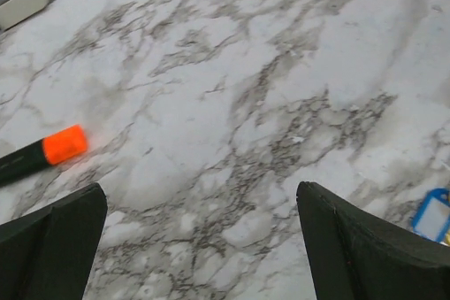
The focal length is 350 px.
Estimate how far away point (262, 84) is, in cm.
31.2
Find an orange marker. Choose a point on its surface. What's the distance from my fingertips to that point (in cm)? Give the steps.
Where the fingertips would meet: at (201, 190), depth ≈ 14.9 cm
Orange marker: at (58, 147), depth ≈ 29.8 cm
Forward = object depth - fingertip depth = 29.8 - 14.9 = 14.9 cm
Right of the fingertips ≈ -13.0 cm
Down from the fingertips ≈ -1.8 cm
Straight-line distance = sqrt(forward^2 + right^2 + down^2) = sqrt(14.9^2 + (-13.0)^2 + (-1.8)^2) = 19.9 cm
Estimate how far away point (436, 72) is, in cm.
29.3
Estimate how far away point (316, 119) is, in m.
0.29
